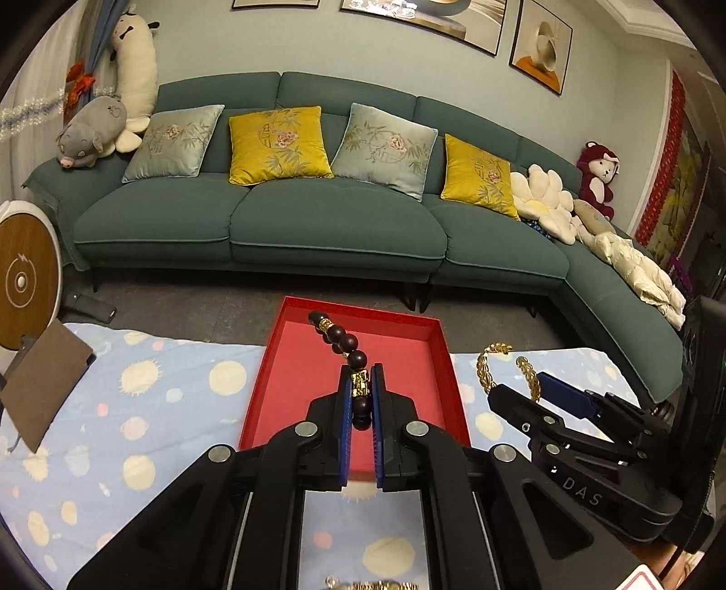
Question: Looking at this photo, what's the depth of point (319, 68)?
Answer: 104.3cm.

Question: Point (345, 513) or point (458, 282), which one's closer?
Answer: Point (345, 513).

Question: Tell me by how much point (576, 236) is farther from the camera than point (326, 517).
Answer: 112.7cm.

Question: Tell me which of point (290, 307) and point (371, 538) sits nearer to the lens.
Answer: Point (371, 538).

